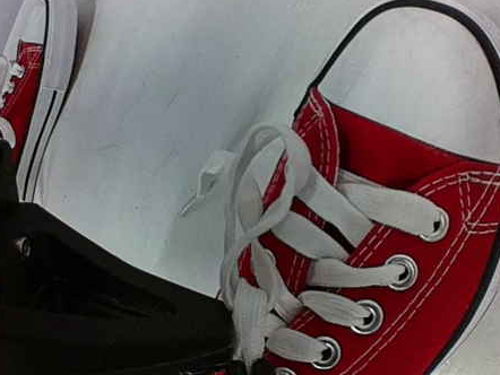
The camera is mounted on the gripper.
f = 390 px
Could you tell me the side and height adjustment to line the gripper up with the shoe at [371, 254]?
Right by 32mm and up by 21mm
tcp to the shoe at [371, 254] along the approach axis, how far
23mm
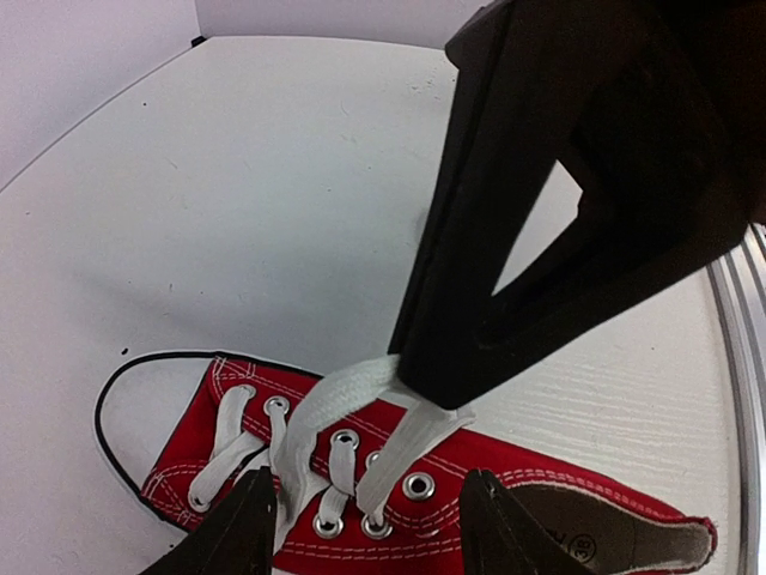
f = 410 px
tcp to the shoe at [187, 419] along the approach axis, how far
44mm
